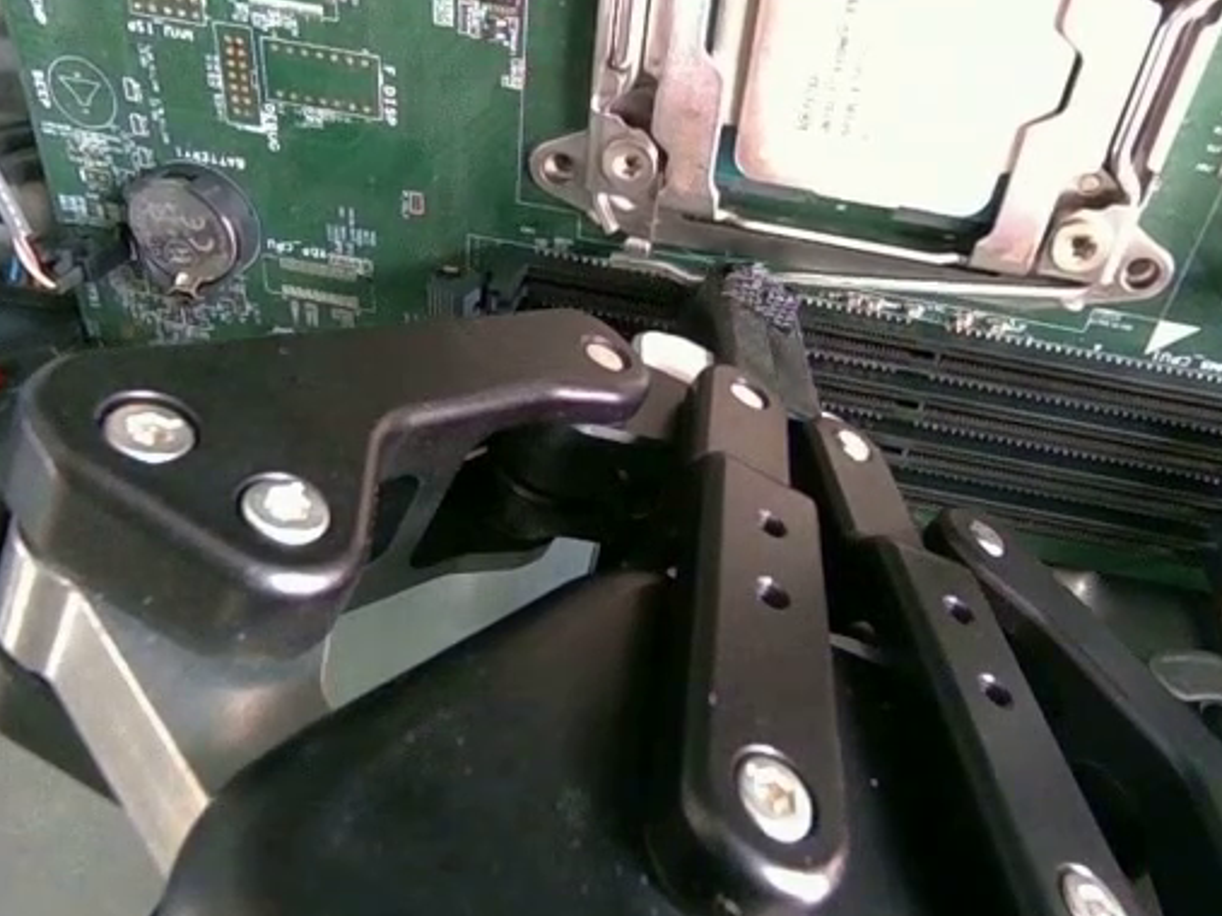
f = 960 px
Given the cpu cover at (664, 32), is the coin battery at (181, 225) down or up from it in the picture?
Down.
Could you check if the coin battery at (181, 225) is to the left or right of the cpu cover at (664, 32) in this image?
Left.
Would the coin battery at (181, 225) be narrow enough to fit between fingers spread 0.0098 metres apart? Reply YES or NO.
NO.
